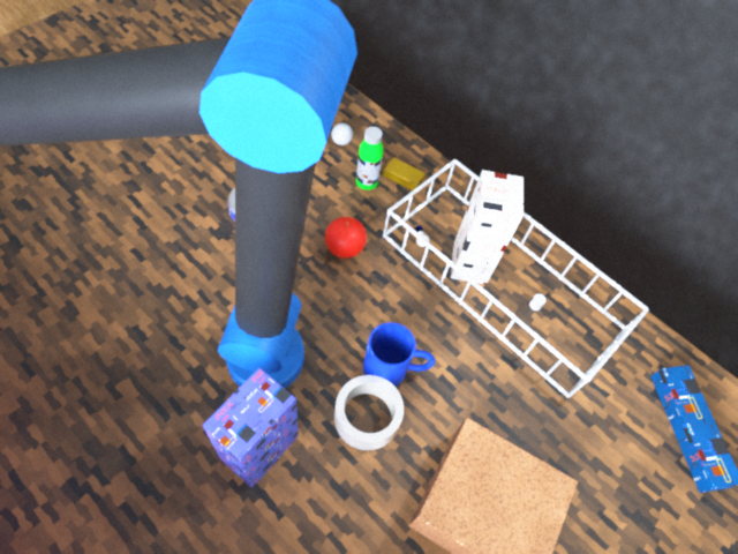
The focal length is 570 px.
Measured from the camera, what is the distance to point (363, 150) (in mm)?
1030

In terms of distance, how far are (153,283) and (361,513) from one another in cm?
50.2

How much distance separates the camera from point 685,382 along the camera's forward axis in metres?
0.921

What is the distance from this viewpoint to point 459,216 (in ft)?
3.603

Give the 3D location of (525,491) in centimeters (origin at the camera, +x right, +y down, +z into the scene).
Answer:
(20.9, 28.7, 76.7)

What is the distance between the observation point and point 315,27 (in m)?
0.403

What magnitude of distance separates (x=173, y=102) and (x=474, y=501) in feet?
1.992

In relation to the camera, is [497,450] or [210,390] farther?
[210,390]

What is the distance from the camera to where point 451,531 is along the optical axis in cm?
73.3

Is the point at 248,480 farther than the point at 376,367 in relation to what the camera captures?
No

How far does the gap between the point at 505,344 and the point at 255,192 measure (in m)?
0.605

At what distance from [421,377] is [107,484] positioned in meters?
0.482

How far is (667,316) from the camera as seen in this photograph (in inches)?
57.60

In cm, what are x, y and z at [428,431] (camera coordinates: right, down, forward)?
(9.1, 23.6, 87.9)

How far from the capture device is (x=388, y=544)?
2.601 feet

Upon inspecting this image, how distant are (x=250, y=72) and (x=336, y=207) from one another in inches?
28.18

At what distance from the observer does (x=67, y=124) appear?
0.483 metres

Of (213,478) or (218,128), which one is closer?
(218,128)

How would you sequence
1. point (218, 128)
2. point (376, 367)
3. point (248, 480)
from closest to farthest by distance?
point (218, 128)
point (248, 480)
point (376, 367)

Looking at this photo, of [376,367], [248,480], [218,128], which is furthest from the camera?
[376,367]

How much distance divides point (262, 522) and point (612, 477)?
52.4 cm

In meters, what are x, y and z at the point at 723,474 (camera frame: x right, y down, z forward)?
(0.526, 0.293, 0.849)

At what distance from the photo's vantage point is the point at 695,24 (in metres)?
1.013
